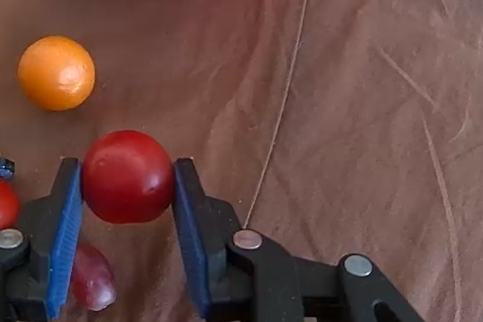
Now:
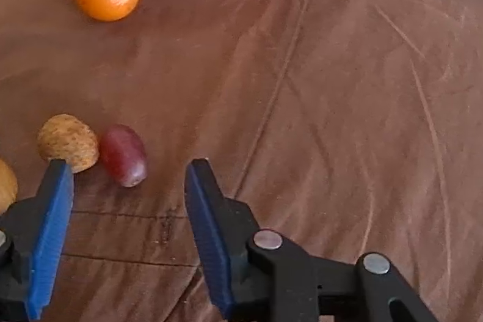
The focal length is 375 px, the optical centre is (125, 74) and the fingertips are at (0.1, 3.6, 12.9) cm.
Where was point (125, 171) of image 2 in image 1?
[92, 299]
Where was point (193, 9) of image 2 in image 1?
[159, 84]
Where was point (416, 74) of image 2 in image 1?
[429, 132]
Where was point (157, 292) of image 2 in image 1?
out of view
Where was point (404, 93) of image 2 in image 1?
[415, 162]
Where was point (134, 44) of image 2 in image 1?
[95, 134]
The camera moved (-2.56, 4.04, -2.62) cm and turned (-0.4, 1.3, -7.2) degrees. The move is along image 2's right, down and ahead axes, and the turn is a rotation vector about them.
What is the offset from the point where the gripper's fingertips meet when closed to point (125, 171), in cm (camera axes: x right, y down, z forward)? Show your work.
Match in image 1: (92, 299)
Lens distortion: too large to triangulate
Estimated depth ≈ 14.5 cm
Right of the camera = (x - centre x) × depth / focal length = (125 - 125) × 14.5 / 375 = 0.0 cm
Down from the camera = (y - centre y) × depth / focal length = (171 - 74) × 14.5 / 375 = 3.8 cm
From the fingertips = (right, down, depth) - fingertips = (0.0, 3.8, 14.5) - (0.1, 3.6, 12.9) = (-0.1, 0.2, 1.6) cm
Between the fingers? maybe
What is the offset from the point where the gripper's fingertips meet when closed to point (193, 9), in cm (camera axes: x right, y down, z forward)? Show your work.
Match in image 1: (159, 84)
Lens distortion: small
Without the rotation = (159, 84) rotated by (0.4, -1.3, 7.2) degrees = (149, 85)
Parallax in y = 85 - 9 = 76 px
Pixels from centre = 85 - 74 = 11 px
Depth = (focal length × move down - pixels from centre × move ahead) / parallax = (375 × 4.04 - 11 × (-2.62)) / 76 = (1515 - (-28.82)) / 76 = 1543.82 / 76 = 20.3 cm
Right of the camera = (x - centre x) × depth / focal length = (193 - 125) × 20.3 / 375 = 3.7 cm
Down from the camera = (y - centre y) × depth / focal length = (9 - 74) × 20.3 / 375 = -3.5 cm
From the fingertips = (right, down, depth) - fingertips = (3.7, -3.5, 20.3) - (0.1, 3.6, 12.9) = (3.6, -7.1, 7.4) cm
Between the fingers? no
